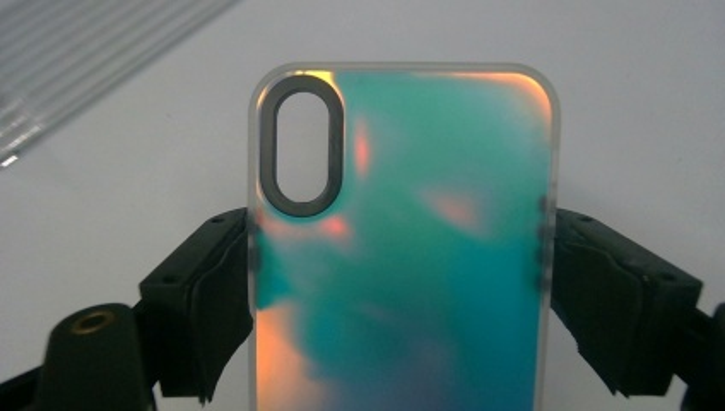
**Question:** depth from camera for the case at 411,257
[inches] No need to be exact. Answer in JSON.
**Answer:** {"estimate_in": 3}

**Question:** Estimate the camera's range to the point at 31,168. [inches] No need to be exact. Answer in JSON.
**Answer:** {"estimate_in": 7}

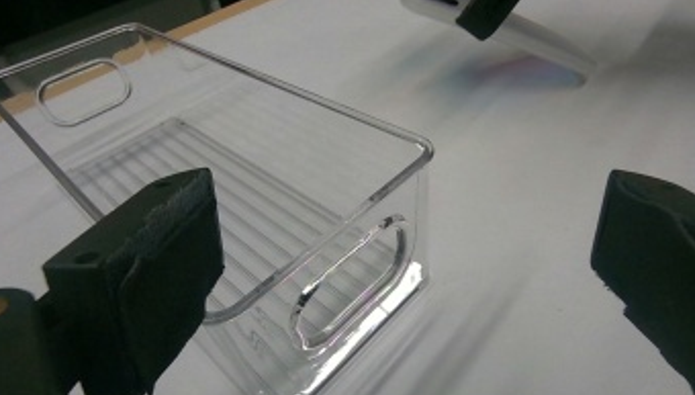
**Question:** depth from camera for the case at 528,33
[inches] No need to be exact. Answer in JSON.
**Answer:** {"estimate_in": 12}

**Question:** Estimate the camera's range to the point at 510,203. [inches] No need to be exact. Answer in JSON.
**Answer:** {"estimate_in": 9}

